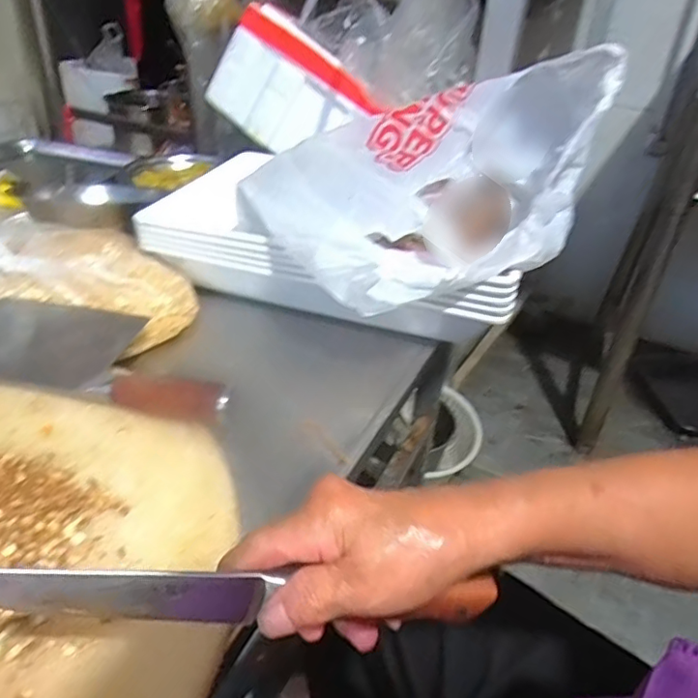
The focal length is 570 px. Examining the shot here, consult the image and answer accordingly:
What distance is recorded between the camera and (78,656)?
288mm

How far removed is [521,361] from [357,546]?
1.290m

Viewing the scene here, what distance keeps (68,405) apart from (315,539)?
10.79 inches

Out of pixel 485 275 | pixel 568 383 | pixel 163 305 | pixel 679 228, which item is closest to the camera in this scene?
pixel 485 275

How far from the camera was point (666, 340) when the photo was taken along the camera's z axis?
145.3 cm

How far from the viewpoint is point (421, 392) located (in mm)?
771

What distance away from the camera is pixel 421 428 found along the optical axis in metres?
0.774

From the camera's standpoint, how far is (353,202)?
0.531 metres

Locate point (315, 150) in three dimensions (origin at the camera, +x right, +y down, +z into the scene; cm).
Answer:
(-3.5, -20.9, 60.5)

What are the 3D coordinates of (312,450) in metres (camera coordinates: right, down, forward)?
(-0.041, 0.115, 0.651)

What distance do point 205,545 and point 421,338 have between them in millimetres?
321

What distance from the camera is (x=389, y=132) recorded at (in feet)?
2.024

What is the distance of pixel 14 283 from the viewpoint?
1.795 ft

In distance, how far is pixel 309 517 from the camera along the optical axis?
0.852 feet

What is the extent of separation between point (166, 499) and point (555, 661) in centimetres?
31.1

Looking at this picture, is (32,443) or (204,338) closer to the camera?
(32,443)

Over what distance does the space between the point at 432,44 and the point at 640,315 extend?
905 millimetres

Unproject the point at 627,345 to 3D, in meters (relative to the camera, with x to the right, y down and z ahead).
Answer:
(0.753, -0.009, 1.550)

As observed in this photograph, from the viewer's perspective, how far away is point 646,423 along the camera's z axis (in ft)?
4.390

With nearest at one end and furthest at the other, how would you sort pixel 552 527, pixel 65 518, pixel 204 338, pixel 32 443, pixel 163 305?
1. pixel 552 527
2. pixel 65 518
3. pixel 32 443
4. pixel 163 305
5. pixel 204 338

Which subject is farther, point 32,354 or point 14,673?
point 32,354

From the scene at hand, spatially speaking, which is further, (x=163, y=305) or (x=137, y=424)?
(x=163, y=305)

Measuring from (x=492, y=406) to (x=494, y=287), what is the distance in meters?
0.946
